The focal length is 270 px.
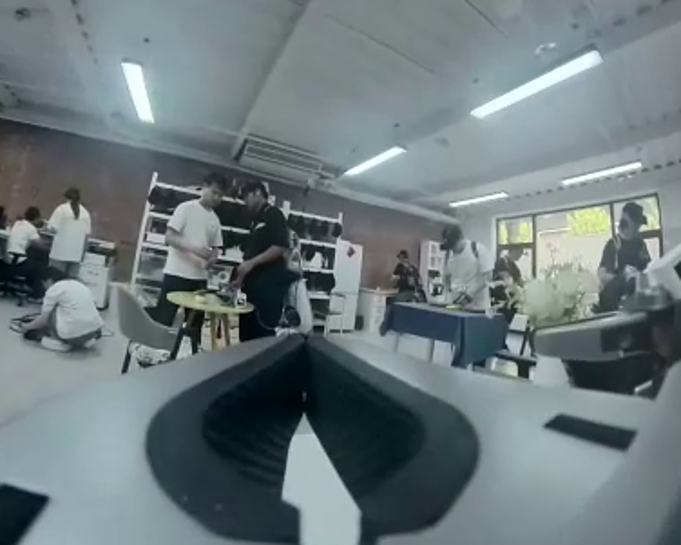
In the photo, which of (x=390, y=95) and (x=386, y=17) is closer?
(x=386, y=17)

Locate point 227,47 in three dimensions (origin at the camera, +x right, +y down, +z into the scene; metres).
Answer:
(-0.981, -1.972, 1.759)

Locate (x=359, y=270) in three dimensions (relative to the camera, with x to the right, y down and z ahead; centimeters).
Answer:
(32.6, -2.5, 474.7)

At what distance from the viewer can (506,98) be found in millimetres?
1846

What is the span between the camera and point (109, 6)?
3.402 ft

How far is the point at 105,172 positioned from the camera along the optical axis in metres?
3.032

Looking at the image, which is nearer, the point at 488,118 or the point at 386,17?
the point at 386,17

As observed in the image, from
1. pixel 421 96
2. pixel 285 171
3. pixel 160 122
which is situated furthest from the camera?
pixel 285 171

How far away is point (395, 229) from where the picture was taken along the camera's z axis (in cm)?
542.9

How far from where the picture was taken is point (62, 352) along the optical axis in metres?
1.590

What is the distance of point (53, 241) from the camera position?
7.254ft

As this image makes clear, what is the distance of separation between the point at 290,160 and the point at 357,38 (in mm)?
2404

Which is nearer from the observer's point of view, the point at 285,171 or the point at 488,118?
the point at 488,118

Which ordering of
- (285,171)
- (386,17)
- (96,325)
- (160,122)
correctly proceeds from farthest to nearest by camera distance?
1. (285,171)
2. (160,122)
3. (96,325)
4. (386,17)

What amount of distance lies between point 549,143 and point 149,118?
17.116ft

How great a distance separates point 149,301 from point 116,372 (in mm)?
1542

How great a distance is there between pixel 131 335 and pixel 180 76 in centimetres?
267.9

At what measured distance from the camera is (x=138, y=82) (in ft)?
5.521

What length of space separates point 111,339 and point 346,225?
392.4cm

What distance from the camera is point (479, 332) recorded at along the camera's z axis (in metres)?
2.080

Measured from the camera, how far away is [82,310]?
5.518ft

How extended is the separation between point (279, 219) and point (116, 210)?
123.21 inches

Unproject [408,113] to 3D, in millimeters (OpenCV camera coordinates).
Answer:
(840, -1792, 2789)
